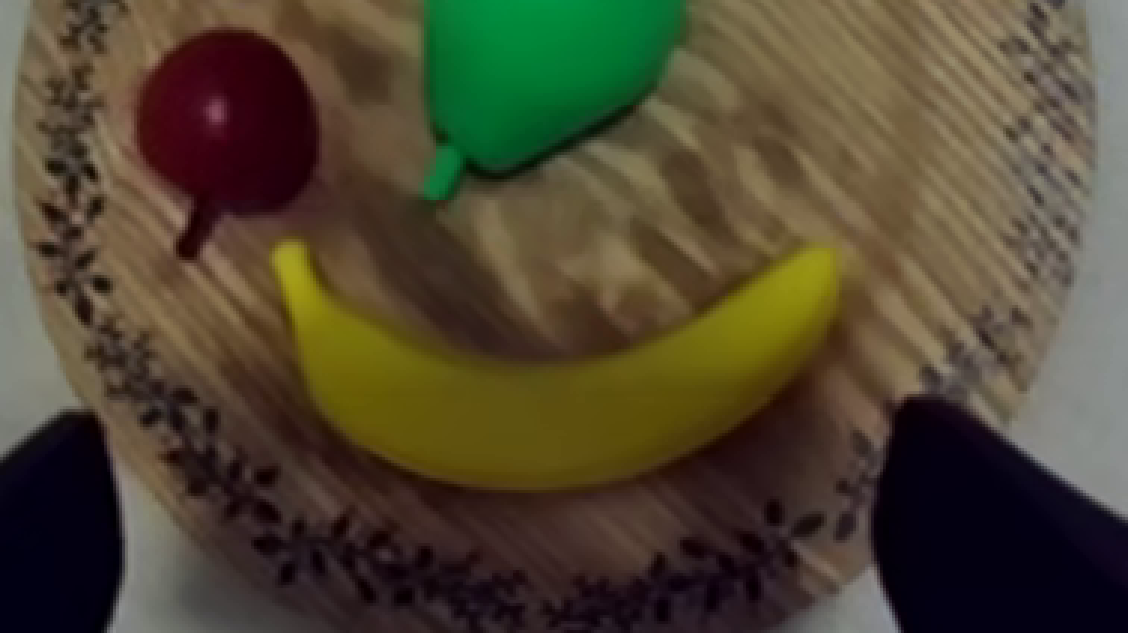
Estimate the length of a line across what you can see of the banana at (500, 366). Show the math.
True size ~ 13.6 cm
Endpoints: (301, 364), (796, 370)
Size in pixels = sqrt((796 - 301)**2 + (370 - 364)**2) = 495 px
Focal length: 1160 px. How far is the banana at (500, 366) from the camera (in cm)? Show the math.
Depth = focal length * true size / size in pixels = 1160 * 13.6 / 495 = 31.9 cm
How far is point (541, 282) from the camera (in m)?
0.332
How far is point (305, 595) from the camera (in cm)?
32.7
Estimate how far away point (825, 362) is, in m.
0.313
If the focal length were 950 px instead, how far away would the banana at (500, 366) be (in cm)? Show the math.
Depth = focal length * true size / size in pixels = 950 * 13.6 / 495 = 26.1 cm
